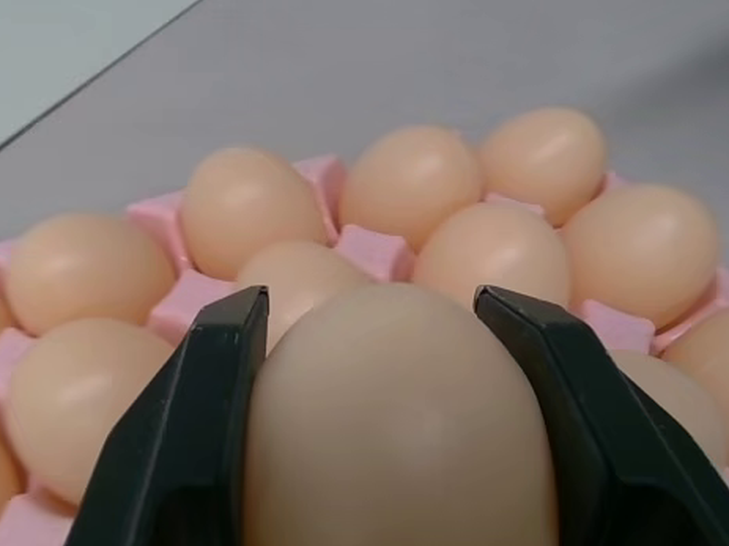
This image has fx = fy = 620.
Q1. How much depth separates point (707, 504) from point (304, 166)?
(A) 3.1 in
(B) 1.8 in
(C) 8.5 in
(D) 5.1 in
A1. D

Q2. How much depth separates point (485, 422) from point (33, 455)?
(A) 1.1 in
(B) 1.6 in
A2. B

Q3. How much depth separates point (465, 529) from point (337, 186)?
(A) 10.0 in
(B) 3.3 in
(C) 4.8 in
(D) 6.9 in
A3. C

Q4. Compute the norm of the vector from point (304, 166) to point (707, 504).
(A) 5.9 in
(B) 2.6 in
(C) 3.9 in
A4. A

